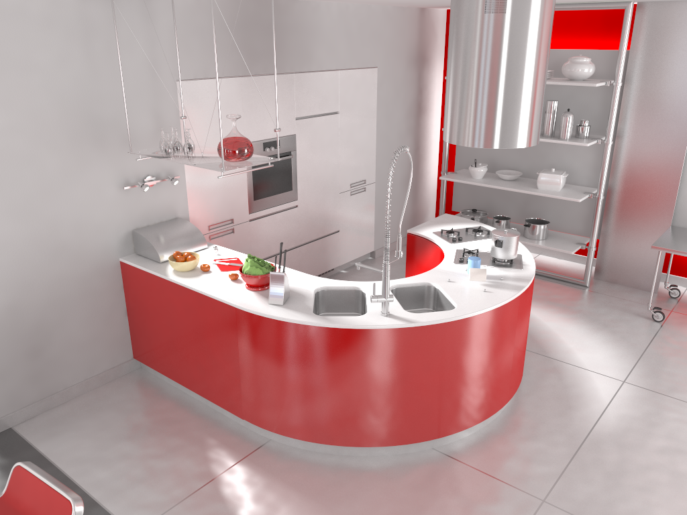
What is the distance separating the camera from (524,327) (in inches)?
150

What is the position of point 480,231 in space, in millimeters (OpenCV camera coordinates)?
(1062, -200, 4605)

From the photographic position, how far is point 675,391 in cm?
415

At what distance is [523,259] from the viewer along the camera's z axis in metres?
4.11

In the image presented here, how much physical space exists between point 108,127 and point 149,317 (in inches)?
50.7

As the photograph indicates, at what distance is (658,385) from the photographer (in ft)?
13.9

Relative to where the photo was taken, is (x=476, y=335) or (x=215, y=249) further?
(x=215, y=249)

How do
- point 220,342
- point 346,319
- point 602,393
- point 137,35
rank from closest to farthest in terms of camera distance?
1. point 346,319
2. point 220,342
3. point 137,35
4. point 602,393

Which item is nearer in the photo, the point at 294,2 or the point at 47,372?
the point at 47,372

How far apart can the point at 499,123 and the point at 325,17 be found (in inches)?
87.5

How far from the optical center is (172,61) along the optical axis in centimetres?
411

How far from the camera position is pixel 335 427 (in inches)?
134

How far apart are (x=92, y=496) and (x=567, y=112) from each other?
477 cm

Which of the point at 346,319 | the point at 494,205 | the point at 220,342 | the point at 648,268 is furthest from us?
the point at 494,205

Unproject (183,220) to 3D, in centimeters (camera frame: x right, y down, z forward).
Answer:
(-118, -27, 439)

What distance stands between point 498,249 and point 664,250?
1875 mm

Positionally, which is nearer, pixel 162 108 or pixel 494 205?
pixel 162 108

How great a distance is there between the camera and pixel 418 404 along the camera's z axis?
11.1 ft

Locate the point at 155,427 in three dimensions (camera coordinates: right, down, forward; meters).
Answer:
(-1.19, 1.08, 3.77)

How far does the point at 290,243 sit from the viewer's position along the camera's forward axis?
5.48 metres

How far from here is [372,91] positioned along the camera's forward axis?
5.94 m

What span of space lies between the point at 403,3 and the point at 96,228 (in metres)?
3.32

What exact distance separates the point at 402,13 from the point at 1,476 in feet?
17.2
